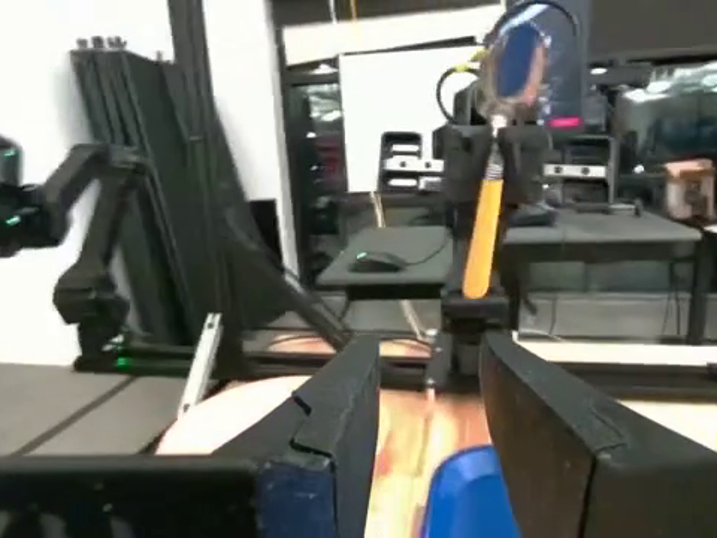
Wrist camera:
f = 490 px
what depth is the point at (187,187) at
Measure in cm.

about 289.9 centimetres

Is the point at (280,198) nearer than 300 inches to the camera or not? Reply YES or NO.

YES

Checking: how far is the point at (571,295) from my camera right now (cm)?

about 326.6 centimetres

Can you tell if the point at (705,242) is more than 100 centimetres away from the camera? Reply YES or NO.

YES

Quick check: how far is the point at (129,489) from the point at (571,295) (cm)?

about 356.4 centimetres

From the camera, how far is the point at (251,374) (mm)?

about 734 millimetres

